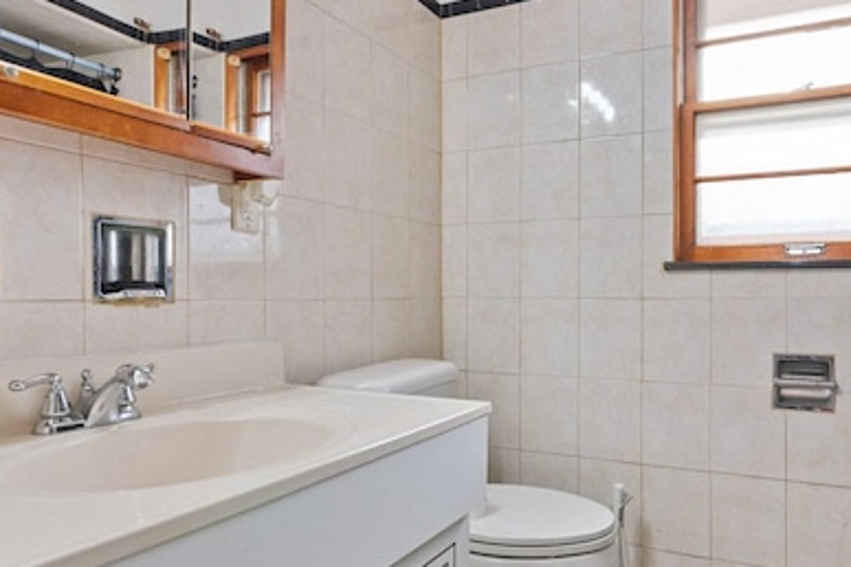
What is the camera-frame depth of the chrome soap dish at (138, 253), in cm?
117.2
